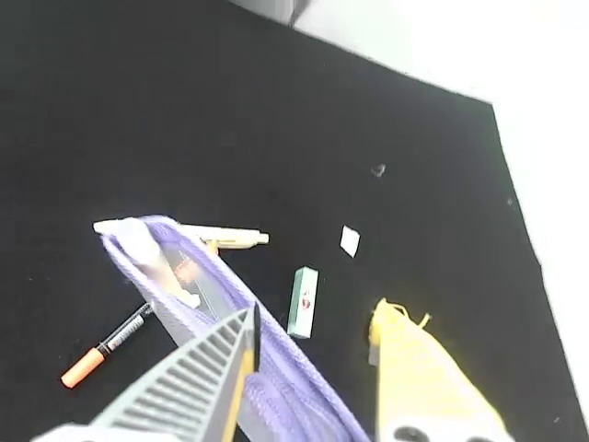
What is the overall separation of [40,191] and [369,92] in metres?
0.40

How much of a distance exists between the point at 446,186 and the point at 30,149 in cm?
47.8

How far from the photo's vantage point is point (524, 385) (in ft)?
1.74

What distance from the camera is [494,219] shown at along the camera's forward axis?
601 mm

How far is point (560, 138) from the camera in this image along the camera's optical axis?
634 mm

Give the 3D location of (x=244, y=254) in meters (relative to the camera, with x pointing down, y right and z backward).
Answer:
(0.033, -0.037, -0.374)

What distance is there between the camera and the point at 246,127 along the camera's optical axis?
416 millimetres

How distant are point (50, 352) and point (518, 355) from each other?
1.747 ft

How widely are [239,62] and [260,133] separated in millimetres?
82

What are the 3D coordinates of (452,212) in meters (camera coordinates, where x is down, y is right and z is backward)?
(-0.007, 0.220, -0.552)

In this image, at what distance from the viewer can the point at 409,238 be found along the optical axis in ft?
1.62

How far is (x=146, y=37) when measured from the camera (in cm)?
38.7

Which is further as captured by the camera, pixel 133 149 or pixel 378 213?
pixel 378 213

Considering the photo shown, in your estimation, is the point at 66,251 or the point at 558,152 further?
the point at 558,152

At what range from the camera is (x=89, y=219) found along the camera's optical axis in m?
0.31

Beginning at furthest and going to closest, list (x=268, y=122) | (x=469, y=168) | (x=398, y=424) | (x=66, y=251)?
1. (x=469, y=168)
2. (x=268, y=122)
3. (x=66, y=251)
4. (x=398, y=424)

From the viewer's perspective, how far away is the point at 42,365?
0.901 ft

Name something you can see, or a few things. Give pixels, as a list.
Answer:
- pouch (170,267)
